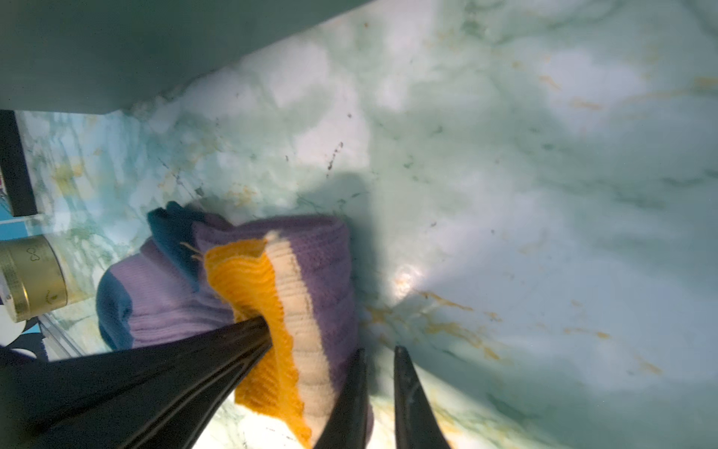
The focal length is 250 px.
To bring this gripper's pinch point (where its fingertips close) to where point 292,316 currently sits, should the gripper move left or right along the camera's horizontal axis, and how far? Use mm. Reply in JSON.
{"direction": "left", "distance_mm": 29}

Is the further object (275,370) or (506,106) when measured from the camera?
(275,370)

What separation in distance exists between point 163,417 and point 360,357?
6.9cm

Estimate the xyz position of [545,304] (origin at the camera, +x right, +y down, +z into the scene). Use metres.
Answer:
(0.050, 0.024, 0.075)

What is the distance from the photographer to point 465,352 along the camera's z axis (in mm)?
90

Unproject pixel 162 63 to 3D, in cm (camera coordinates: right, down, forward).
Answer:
(-9.1, -6.1, 10.4)

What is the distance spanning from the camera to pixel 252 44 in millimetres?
100

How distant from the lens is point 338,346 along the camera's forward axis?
91mm

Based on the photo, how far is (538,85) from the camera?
0.218 feet

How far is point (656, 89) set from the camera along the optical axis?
0.186 ft

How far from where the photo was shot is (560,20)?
0.062 meters

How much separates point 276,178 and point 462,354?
10.4cm

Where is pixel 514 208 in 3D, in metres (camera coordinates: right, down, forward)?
(0.040, -0.003, 0.074)

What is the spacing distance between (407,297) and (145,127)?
194 mm

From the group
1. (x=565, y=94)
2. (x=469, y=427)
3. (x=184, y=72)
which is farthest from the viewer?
(x=184, y=72)

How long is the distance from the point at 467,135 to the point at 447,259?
38mm

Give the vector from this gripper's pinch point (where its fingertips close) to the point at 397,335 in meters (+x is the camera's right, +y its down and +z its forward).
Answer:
(0.009, -0.006, 0.007)

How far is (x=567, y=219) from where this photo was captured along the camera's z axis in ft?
0.226

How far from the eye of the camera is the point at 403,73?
0.082 meters

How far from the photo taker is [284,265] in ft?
0.275

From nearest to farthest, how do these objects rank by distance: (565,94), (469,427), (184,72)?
(565,94) → (469,427) → (184,72)

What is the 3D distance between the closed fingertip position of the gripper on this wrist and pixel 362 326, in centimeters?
1.7

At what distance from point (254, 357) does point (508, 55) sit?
5.59 inches

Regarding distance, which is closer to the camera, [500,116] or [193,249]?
[500,116]

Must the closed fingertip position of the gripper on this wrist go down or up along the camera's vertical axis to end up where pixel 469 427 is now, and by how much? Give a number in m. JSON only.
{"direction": "down", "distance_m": 0.023}

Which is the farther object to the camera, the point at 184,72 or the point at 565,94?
the point at 184,72
